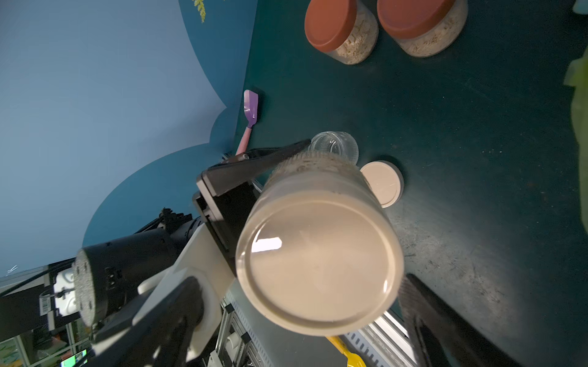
<question>If I want the fingers aimed exactly at the jar seen at (x=340, y=22), how do I shift them without going forward?</question>
<answer>right by 6.1 centimetres, up by 13.4 centimetres</answer>
<question>Fingertips: closer than 20 centimetres to the beige lid seen at (x=382, y=175)? Return a boolean.</question>
<answer>false</answer>
<question>Distance the end effector must still advance to draw even with the jar seen at (x=340, y=22)?</question>
<answer>28.6 centimetres</answer>
